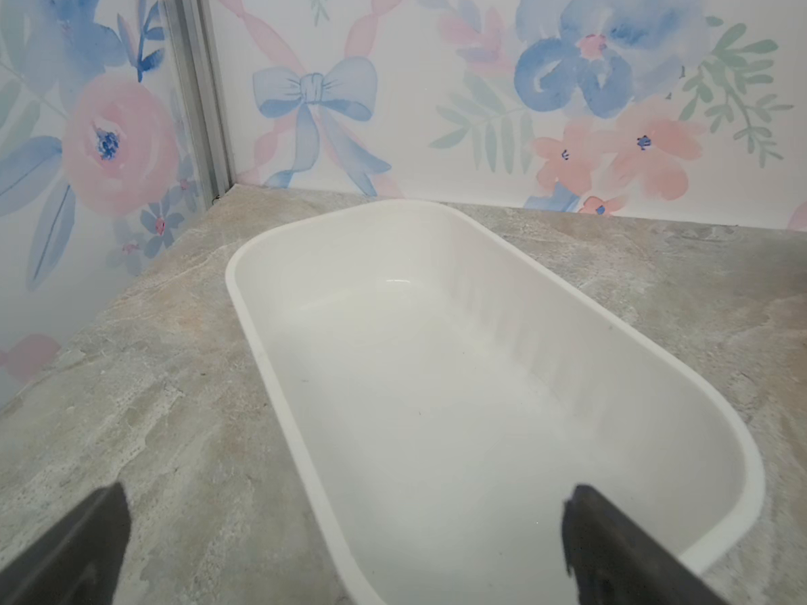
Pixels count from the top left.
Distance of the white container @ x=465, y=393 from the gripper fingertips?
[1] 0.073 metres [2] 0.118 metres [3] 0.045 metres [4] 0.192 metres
[4] 0.192 metres
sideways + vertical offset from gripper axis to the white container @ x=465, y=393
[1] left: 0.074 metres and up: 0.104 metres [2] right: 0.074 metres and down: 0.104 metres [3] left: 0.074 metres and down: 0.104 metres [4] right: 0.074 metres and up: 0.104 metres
[2] right: 0.074 metres and down: 0.104 metres
